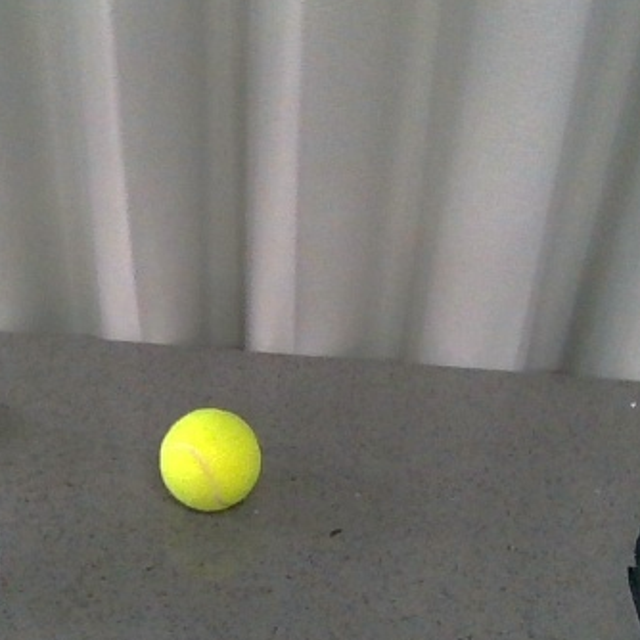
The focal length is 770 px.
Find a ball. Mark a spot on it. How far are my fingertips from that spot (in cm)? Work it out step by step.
Where the fingertips would meet: pixel (300, 527), depth ~ 10.0 cm
Ball: pixel (211, 451), depth ~ 50.0 cm
Ahead = object depth - fingertip depth = 50.0 - 10.0 = 40.0 cm
Right of the fingertips ~ -2.6 cm
Down from the fingertips ~ 4.0 cm
Total distance = sqrt(ahead**2 + right**2 + down**2) = sqrt(40.0**2 + (-2.6)**2 + 4.0**2) = 40.3 cm
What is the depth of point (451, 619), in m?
0.445
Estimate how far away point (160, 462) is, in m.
0.572
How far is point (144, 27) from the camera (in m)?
0.582
